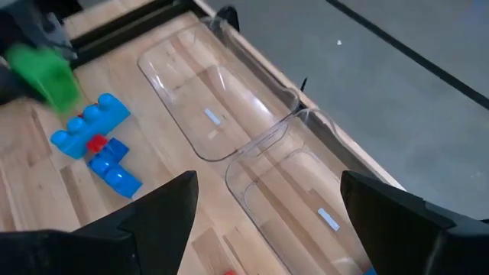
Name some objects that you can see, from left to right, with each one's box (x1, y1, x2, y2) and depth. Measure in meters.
- blue toy block: [50, 93, 130, 159]; 0.456 m
- red toy block: [86, 134, 108, 153]; 0.426 m
- blue toy block: [88, 154, 142, 199]; 0.395 m
- blue toy block: [99, 138, 129, 163]; 0.429 m
- clear plastic bin: [138, 18, 299, 161]; 0.501 m
- clear plastic bin: [225, 109, 370, 275]; 0.414 m

